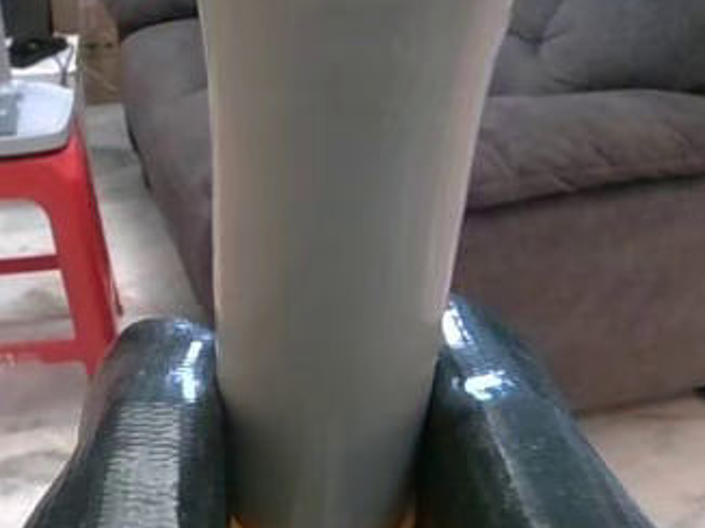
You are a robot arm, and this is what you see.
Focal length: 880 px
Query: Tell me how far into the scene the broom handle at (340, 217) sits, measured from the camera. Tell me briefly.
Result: Around 67 mm.
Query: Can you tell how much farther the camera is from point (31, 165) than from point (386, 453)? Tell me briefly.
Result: About 1081 mm further away.
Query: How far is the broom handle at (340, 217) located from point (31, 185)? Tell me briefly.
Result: Around 1192 mm, point to point.
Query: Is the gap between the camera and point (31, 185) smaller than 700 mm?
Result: no
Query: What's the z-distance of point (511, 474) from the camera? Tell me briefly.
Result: It's about 67 mm away.
